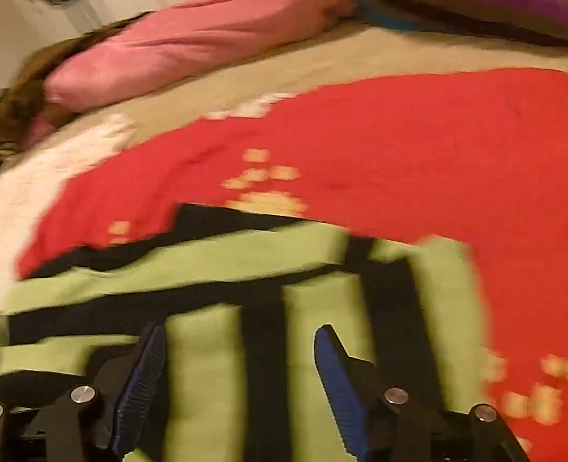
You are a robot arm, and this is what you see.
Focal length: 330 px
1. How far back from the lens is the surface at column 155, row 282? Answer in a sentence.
The distance from the camera to the surface at column 155, row 282 is 10.3 inches.
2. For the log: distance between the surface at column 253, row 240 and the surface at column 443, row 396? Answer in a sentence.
Taking depth into account, the surface at column 253, row 240 and the surface at column 443, row 396 are 7.3 inches apart.
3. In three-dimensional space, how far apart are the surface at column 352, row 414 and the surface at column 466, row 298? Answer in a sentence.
The surface at column 466, row 298 lies at a distance from the surface at column 352, row 414 of about 5.8 inches.
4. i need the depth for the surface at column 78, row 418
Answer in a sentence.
Measured from the camera, the surface at column 78, row 418 is 2.2 inches away.
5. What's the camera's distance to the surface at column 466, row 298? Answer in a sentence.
The camera sees the surface at column 466, row 298 at a depth of 7.2 inches.
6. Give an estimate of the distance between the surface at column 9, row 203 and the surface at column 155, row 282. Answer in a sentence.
A string stretched from the surface at column 9, row 203 to the surface at column 155, row 282 would measure 25.4 inches.
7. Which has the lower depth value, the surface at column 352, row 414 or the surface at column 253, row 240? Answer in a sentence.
Of the two, the surface at column 352, row 414 and the surface at column 253, row 240, the one nearest the camera is the surface at column 352, row 414.
